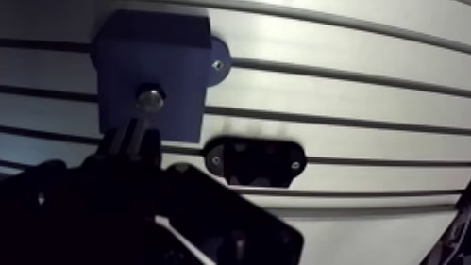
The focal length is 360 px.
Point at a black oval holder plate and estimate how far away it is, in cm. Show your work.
Location: (255, 161)
Endpoints: (205, 158), (305, 166)
Size in the image = √((305 − 205)² + (166 − 158)²) = 100 px
Real size ≈ 10.2 cm
Depth = focal length × real size ÷ size in the image = 360 × 10.2 ÷ 100 = 36.7 cm
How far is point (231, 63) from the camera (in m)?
0.312
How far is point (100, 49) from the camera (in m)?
0.227
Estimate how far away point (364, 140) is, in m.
0.350
